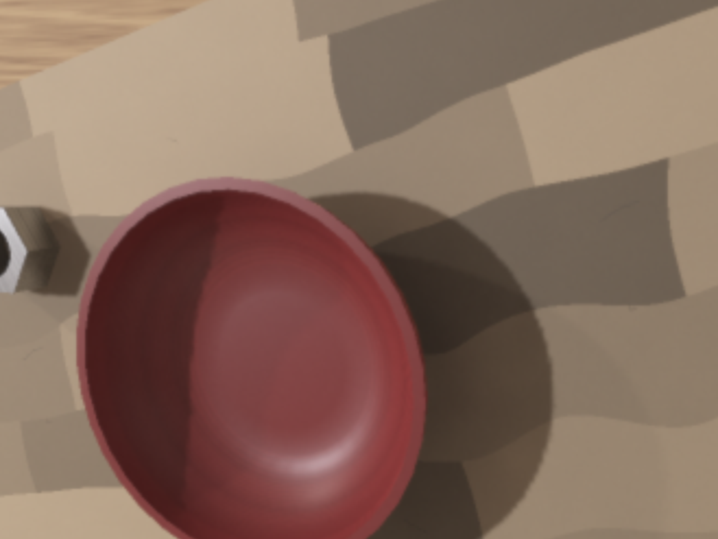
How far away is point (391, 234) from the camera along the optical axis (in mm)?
216

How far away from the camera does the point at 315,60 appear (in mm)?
219

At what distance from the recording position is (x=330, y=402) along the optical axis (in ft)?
0.742

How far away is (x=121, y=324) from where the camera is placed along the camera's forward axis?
0.775 ft

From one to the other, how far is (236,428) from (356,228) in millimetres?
71

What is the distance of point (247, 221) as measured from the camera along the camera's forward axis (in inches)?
8.71

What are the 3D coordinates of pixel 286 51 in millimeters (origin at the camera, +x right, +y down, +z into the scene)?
(-19, -58, 222)

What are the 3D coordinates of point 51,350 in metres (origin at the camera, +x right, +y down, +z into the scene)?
(-0.100, 0.027, 0.272)

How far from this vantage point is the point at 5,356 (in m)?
0.281

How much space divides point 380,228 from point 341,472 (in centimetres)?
6.8

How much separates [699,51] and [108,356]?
173 mm

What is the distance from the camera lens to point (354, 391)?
222 mm

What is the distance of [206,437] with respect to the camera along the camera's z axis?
242 mm
